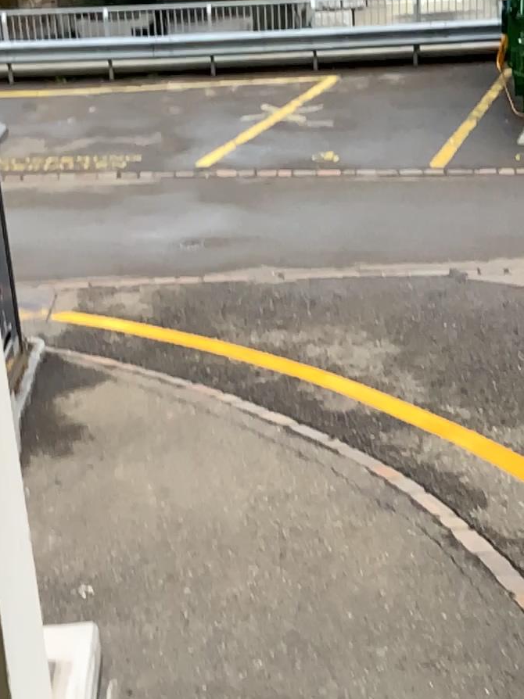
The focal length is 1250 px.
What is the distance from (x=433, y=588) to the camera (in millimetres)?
4453

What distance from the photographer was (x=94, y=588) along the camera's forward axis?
4.57 metres

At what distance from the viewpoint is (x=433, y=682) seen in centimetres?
388

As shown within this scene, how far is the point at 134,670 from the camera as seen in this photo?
405 centimetres

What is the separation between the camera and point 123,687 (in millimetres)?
3982
